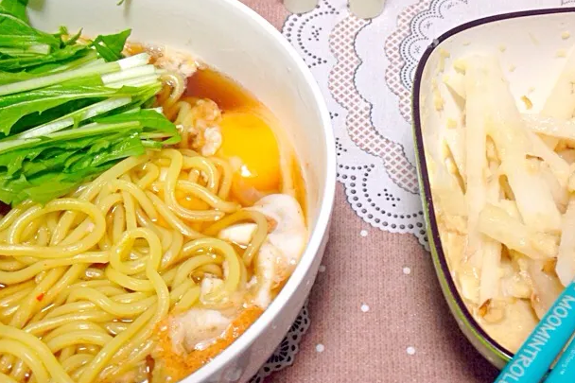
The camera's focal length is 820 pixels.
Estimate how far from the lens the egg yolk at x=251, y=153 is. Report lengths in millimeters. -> 357 mm.
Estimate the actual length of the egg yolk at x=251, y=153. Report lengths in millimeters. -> 38 mm.
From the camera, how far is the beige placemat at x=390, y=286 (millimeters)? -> 349 mm.
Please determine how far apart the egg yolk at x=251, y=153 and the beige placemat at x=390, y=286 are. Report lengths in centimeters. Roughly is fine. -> 8 cm.
